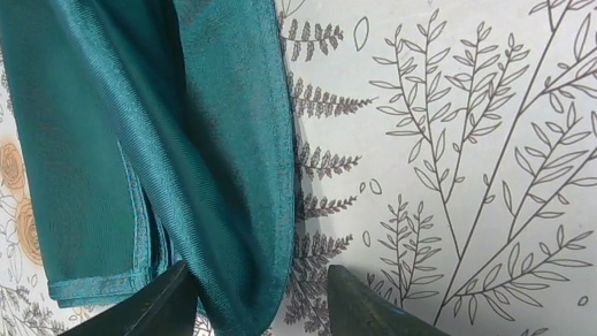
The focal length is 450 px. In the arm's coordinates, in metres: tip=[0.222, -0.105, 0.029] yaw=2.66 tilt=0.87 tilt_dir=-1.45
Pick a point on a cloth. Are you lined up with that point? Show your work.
Cloth: pixel (155, 124)
Going straight down, the gripper lands at: (273, 267)
Error right in the picture: about -0.029 m
Error up in the picture: about 0.048 m
Picture right, in the arm's axes = (cos(yaw), sin(yaw)) = (cos(2.66), sin(2.66)) = (-0.886, 0.463)
Picture up, in the arm's axes = (-sin(yaw), cos(yaw)) = (-0.463, -0.886)
Move = error right * picture right + error up * picture up = -0.029 * (-0.886, 0.463) + 0.048 * (-0.463, -0.886) = (0.003, -0.056) m
New position = tip + move = (0.222, -0.105) + (0.003, -0.056) = (0.225, -0.161) m
Length of the move = sqrt(0.003^2 + (-0.056)^2) = 0.056 m
Lined up (within 0.02 m)? 0.056 >= 0.02, so no
